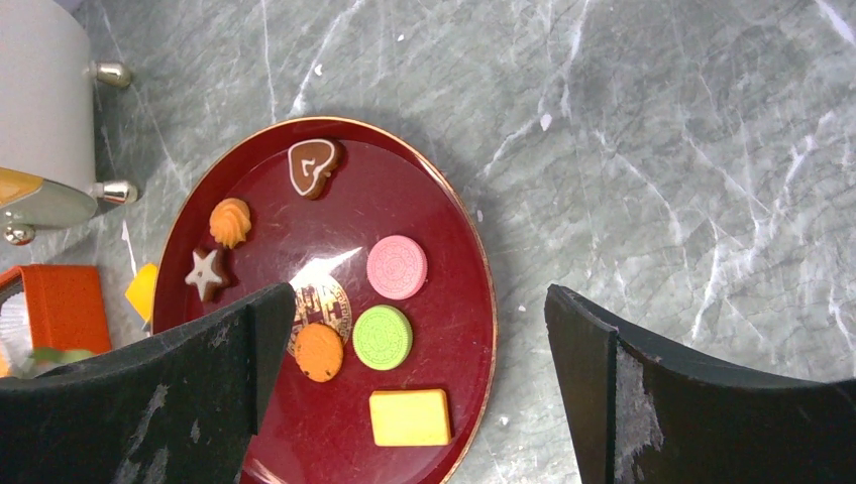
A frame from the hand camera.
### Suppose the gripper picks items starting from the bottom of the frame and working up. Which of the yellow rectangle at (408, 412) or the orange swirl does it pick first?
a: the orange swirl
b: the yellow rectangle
b

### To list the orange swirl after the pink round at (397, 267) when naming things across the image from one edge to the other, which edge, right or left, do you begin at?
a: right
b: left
a

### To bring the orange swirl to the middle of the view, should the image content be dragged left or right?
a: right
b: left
a

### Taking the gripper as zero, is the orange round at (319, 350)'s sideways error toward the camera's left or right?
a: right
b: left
b

